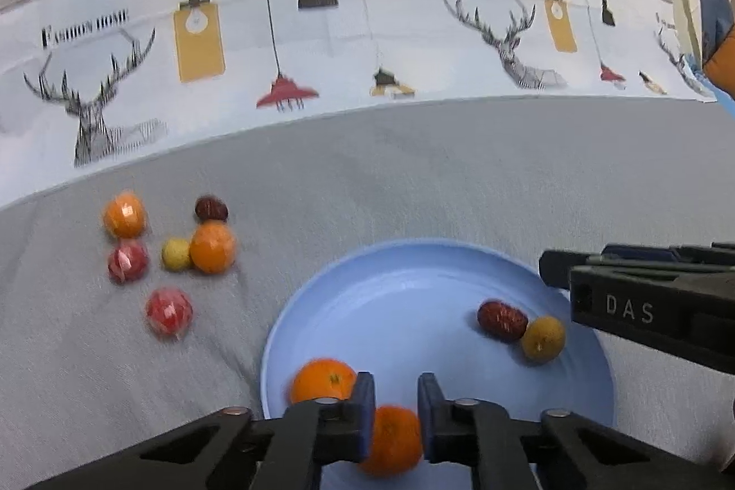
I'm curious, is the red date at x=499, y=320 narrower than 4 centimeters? yes
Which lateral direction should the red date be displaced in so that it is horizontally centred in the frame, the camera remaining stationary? left
